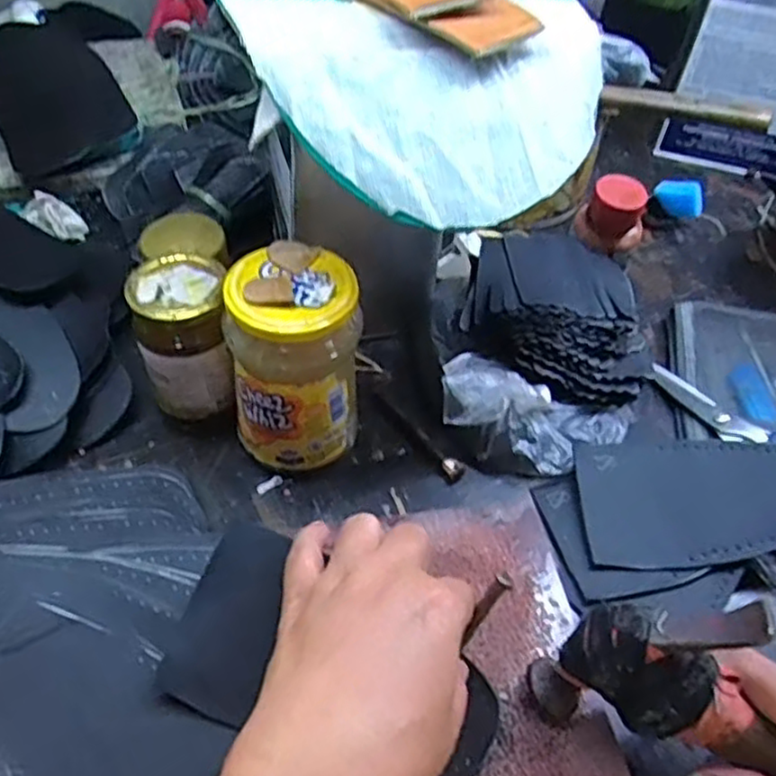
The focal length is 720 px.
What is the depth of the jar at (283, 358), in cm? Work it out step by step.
Edges: (289, 251), (289, 471)
Physical size parallel to the image plane: about 13.4 cm
Size in pixels = 471 - 251 = 220 px
Depth = focal length * physical size / size in pixels = 720 * 13.4 / 220 = 43.9 cm
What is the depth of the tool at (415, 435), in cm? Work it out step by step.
Edges: (373, 391), (460, 478)
Physical size parallel to the image plane: about 8.5 cm
Size in pixels = sqrt((460 - 373)^2 + (478 - 391)^2) = 123 px
Depth = focal length * physical size / size in pixels = 720 * 8.5 / 123 = 49.8 cm
